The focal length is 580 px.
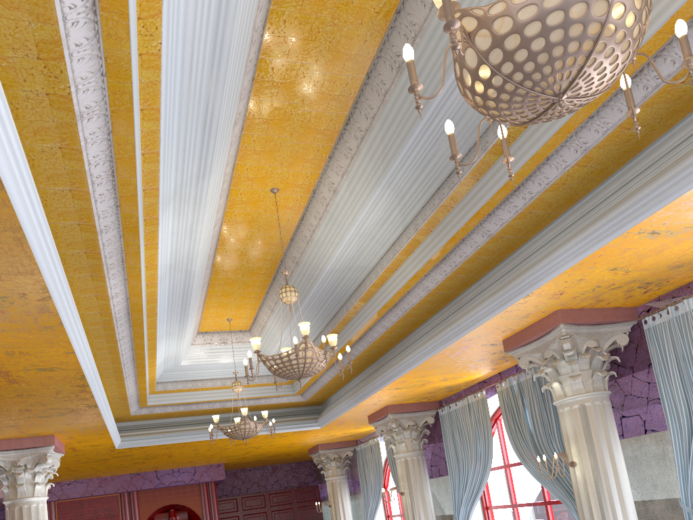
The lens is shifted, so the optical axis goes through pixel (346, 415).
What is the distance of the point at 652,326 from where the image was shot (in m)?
6.14

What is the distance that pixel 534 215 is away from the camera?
5.08m

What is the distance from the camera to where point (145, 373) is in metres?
8.52

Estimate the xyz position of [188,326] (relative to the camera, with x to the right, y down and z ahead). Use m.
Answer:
(-2.35, -1.33, 8.63)

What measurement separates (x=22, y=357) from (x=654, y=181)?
5178 mm

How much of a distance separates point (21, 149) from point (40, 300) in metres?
1.53

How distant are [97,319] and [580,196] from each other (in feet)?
15.5

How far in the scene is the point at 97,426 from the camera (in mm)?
8578

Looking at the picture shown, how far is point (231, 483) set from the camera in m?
18.3

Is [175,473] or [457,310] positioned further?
[175,473]

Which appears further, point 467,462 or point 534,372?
point 467,462

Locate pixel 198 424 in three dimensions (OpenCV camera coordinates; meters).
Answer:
(-3.01, 0.17, 11.79)

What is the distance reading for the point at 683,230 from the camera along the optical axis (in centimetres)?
446

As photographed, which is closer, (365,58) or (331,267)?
(365,58)

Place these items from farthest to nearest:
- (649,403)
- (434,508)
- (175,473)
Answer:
(175,473), (434,508), (649,403)

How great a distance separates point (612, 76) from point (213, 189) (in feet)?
13.0

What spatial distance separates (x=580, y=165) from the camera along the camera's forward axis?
14.3 ft

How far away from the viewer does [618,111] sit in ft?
12.6

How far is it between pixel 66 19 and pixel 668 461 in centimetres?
637

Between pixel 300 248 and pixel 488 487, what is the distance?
565 cm

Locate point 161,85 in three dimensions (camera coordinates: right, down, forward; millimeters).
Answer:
(-1086, -1937, 3401)

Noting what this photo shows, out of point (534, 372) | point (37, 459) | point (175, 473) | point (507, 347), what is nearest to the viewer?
point (507, 347)

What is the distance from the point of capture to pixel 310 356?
5.59 meters
